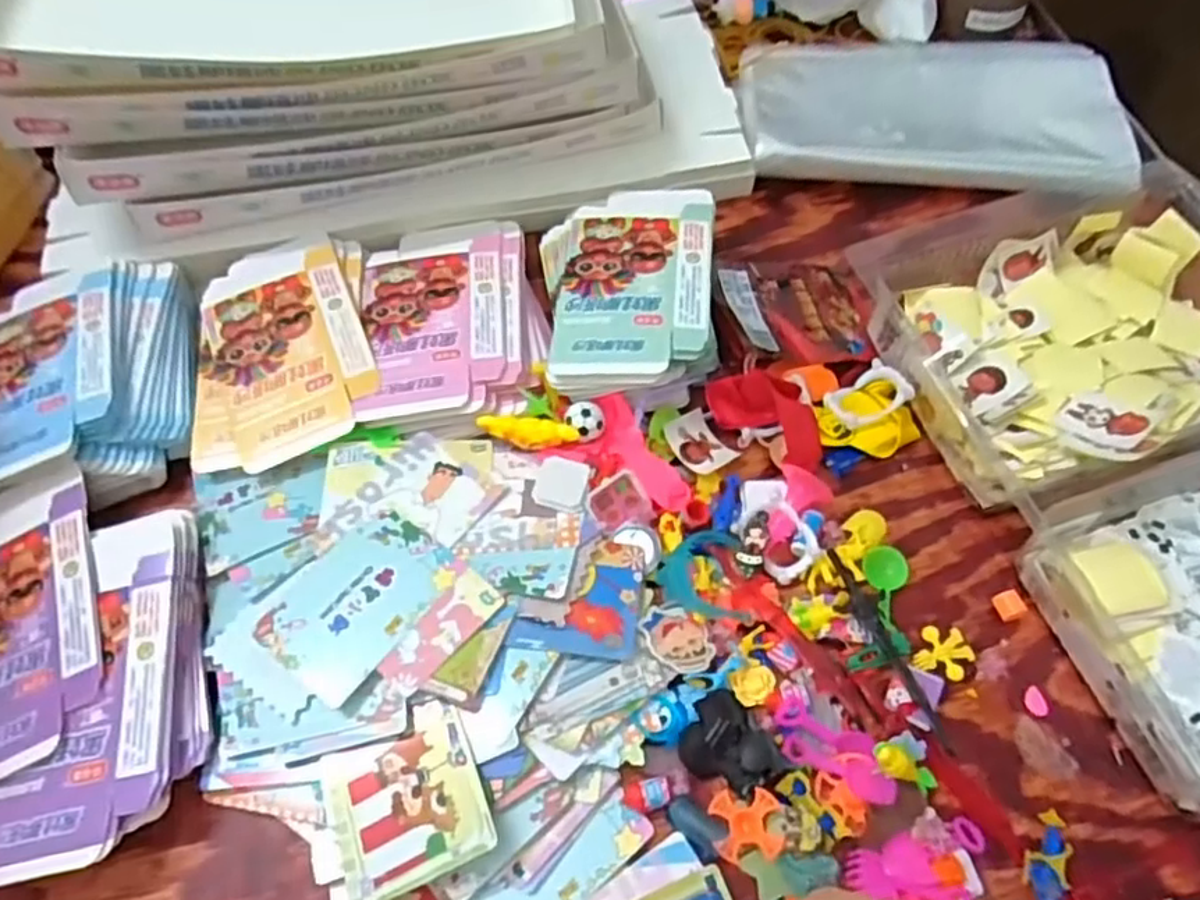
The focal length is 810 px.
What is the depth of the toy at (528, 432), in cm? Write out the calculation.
Edge pixels: (477, 425), (580, 434)
True span ≈ 5.6 cm
Span in pixels = √((580 - 477)² + (434 - 425)²) = 103 px
Depth = focal length × true span / span in pixels = 810 × 5.6 / 103 = 44.0 cm
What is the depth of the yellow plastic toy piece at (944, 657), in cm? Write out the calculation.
Edge pixels: (919, 634), (976, 659)
True span ≈ 2.9 cm
Span in pixels = √((976 - 919)² + (659 - 634)²) = 62 px
Depth = focal length × true span / span in pixels = 810 × 2.9 / 62 = 37.9 cm
